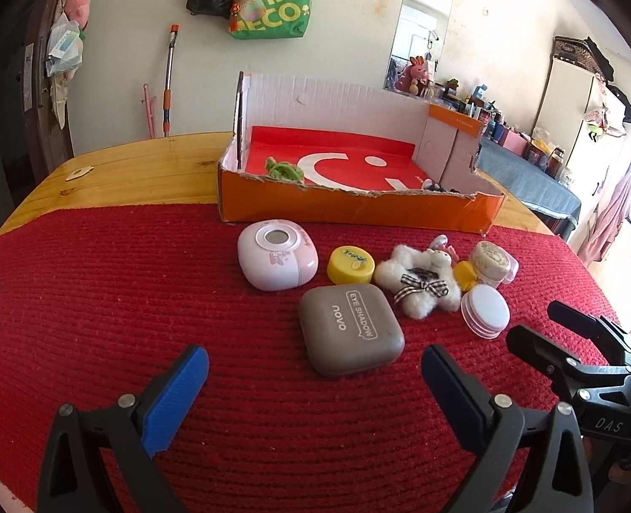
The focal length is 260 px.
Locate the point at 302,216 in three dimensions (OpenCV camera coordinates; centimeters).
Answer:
(-1.0, -3.1, 19.9)

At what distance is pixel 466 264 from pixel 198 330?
0.18m

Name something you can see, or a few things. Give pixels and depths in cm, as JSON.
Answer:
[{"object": "orange box", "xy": [355, 207], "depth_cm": 19.3}, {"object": "grey case", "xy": [349, 327], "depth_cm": 11.9}]

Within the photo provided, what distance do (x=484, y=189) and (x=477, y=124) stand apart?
0.273 ft

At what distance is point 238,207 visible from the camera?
0.613 ft

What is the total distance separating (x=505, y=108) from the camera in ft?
3.90

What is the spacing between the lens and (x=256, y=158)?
0.997ft

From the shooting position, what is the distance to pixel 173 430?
0.215 feet

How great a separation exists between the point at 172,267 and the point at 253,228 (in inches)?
2.42

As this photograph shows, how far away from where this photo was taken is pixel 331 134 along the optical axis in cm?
35.4

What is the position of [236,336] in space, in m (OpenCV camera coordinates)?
(-0.041, 0.041, 0.126)

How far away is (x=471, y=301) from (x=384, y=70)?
1.37 metres

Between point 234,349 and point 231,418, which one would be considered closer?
point 231,418

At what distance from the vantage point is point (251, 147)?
333 millimetres

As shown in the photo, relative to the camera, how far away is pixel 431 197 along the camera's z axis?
18.4 cm

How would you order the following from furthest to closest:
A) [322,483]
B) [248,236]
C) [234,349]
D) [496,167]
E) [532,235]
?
[496,167]
[532,235]
[248,236]
[234,349]
[322,483]

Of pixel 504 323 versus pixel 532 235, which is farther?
pixel 532 235

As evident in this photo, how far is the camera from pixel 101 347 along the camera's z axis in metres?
0.10
